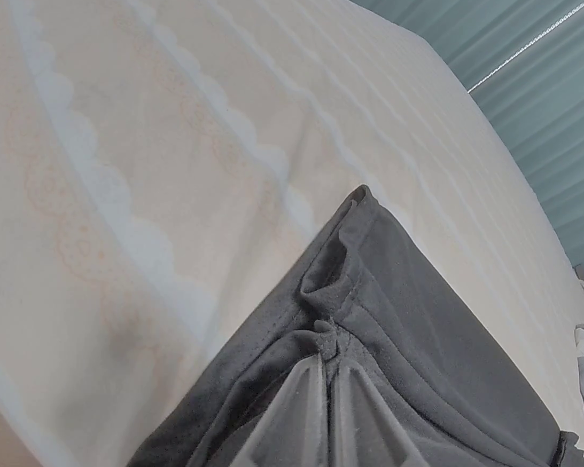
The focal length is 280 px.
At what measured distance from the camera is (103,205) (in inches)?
3.79

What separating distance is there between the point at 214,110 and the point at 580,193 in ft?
6.240

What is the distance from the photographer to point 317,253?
0.143m

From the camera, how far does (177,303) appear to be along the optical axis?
98mm

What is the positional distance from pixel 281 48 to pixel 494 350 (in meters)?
0.321

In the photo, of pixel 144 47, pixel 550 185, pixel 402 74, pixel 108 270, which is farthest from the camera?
pixel 550 185

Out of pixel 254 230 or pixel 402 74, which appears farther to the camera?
pixel 402 74

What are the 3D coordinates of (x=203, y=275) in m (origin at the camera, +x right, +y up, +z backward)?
(-0.035, -0.016, -0.107)

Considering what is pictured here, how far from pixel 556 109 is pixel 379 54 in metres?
1.388

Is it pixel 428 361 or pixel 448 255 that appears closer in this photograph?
pixel 428 361

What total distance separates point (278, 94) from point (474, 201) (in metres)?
0.304

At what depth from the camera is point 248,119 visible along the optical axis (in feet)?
0.511

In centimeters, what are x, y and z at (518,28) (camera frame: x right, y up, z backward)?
(112.9, 106.2, -90.7)

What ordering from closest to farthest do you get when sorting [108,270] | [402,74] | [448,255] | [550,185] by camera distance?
[108,270] → [448,255] → [402,74] → [550,185]

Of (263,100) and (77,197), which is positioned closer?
(77,197)

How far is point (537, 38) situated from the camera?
0.866m

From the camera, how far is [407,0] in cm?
119.3

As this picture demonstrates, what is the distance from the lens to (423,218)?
224mm

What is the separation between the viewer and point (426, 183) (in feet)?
0.849

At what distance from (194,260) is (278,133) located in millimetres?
97

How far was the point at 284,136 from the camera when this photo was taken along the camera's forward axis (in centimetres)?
16.7

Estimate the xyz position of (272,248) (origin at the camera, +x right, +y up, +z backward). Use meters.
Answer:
(-0.009, -0.007, -0.131)

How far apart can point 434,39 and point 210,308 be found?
1773 mm
